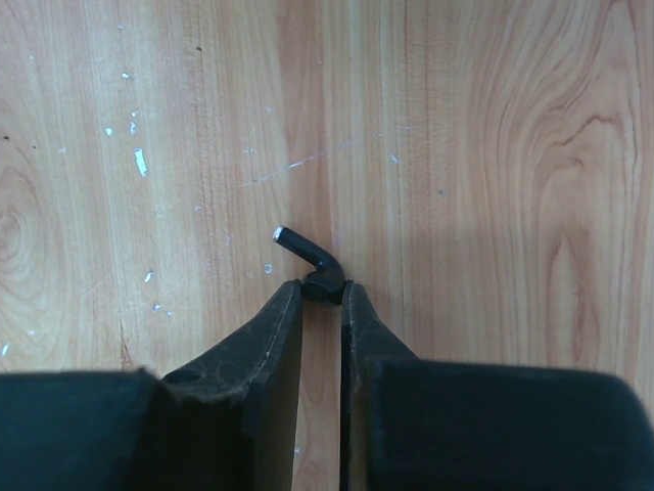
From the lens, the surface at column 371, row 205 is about 15.0 cm away.
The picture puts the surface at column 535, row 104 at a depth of 14.9 cm.
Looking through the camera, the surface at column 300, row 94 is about 14.3 cm away.
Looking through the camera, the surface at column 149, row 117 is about 14.1 cm away.
